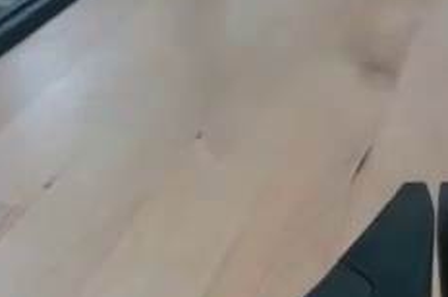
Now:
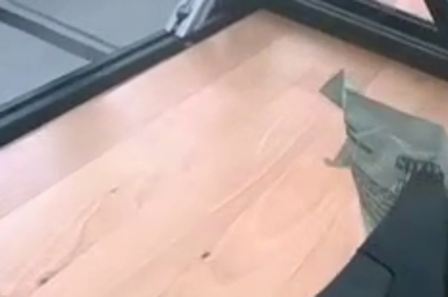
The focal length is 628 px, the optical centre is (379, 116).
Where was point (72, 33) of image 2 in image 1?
[6, 1]
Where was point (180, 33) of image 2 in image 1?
out of view
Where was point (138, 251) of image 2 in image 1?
[132, 145]
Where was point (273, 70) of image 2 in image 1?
out of view
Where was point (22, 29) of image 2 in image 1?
out of view
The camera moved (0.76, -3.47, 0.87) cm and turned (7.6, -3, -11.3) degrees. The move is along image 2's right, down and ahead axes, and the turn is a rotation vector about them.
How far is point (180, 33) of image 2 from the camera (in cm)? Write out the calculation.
Same point in image 1: out of view, so can't triangulate
Depth ≈ 51.8 cm
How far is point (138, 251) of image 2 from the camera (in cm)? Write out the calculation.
Same point in image 1: (132, 145)
Lens distortion: small
Without the rotation = (132, 145) rotated by (-7.6, 3, 11.3) degrees = (158, 182)
Shift in y = 182 - 251 = -69 px
Pixels from centre = 182 - 116 = 66 px
Depth = (focal length * move down - pixels from centre * move ahead) / shift = (628 * (-3.47) - 66 * 0.87) / (-69) = (-2179.16 - 57.42) / (-69) = -2236.58 / (-69) = 32.4 cm
